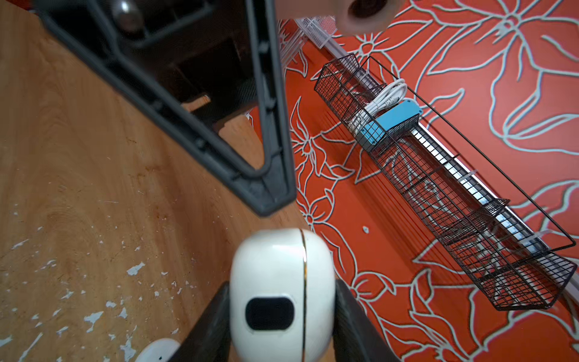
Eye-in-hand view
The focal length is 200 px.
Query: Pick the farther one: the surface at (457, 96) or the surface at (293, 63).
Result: the surface at (293, 63)
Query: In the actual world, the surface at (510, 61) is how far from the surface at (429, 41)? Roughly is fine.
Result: 171 millimeters
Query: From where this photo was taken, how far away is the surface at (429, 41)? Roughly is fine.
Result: 533 millimeters
